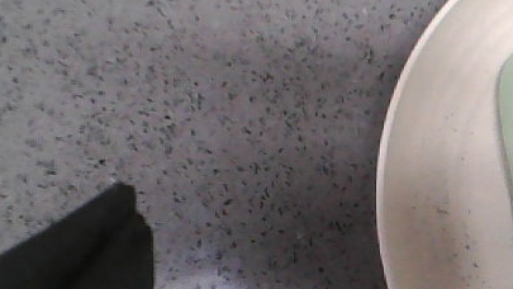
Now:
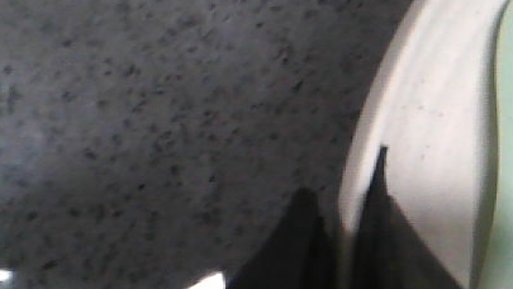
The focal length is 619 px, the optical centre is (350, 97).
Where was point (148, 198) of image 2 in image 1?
[285, 158]
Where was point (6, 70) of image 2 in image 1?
[196, 82]
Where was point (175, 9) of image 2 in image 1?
[294, 33]
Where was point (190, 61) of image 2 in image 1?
[306, 65]
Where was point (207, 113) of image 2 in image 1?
[319, 99]
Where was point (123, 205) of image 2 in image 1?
[269, 164]
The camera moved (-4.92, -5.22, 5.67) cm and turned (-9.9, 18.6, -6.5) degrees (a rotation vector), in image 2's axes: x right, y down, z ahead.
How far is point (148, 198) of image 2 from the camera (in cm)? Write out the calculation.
Same point in image 1: (285, 158)
Lens distortion: small
Corrected for the turn = (285, 158) rotated by (9.9, -18.6, 6.5) degrees = (66, 30)
Shift in y = 30 - 198 = -168 px
Pixels from centre = 30 - 97 = -67 px
Depth = (focal length * move down - pixels from centre * move ahead) / shift = (619 * (-5.22) - (-67) * 5.67) / (-168) = (-3231.18 - (-379.89)) / (-168) = -2851.29 / (-168) = 17.0 cm
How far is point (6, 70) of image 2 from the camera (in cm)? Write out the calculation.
Same point in image 1: (196, 82)
Lens distortion: small
Corrected for the turn = (196, 82) rotated by (9.9, -18.6, 6.5) degrees = (-42, -72)
Shift in y = -72 - 70 = -142 px
Pixels from centre = -72 - 97 = -169 px
Depth = (focal length * move down - pixels from centre * move ahead) / shift = (619 * (-5.22) - (-169) * 5.67) / (-142) = (-3231.18 - (-958.23)) / (-142) = -2272.95 / (-142) = 16.0 cm
